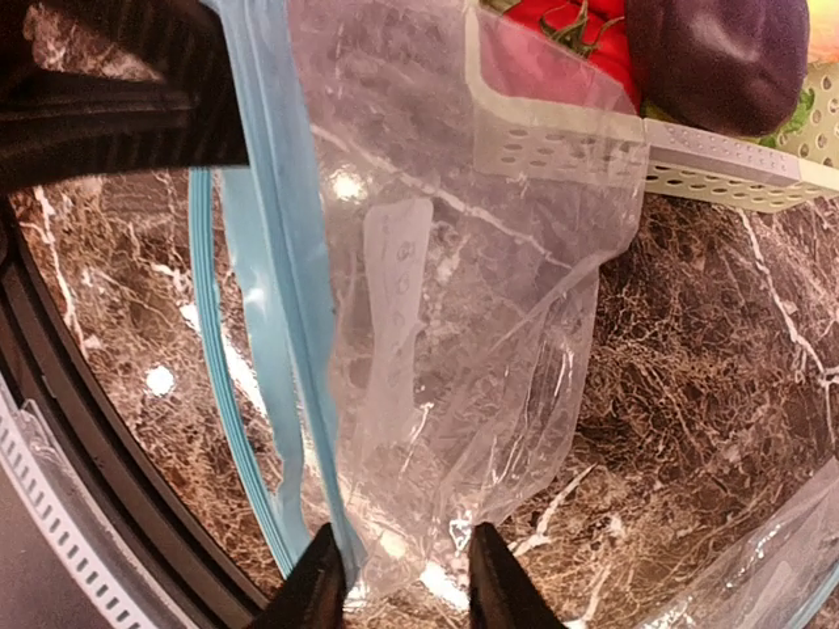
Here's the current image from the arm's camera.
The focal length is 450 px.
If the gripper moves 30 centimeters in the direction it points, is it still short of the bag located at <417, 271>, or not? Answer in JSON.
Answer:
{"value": false}
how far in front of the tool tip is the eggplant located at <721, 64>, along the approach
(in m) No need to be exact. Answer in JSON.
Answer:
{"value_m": 0.06}
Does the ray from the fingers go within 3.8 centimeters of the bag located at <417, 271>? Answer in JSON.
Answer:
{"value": true}
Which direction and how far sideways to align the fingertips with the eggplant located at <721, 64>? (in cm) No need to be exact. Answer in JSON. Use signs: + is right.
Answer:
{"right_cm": 10}
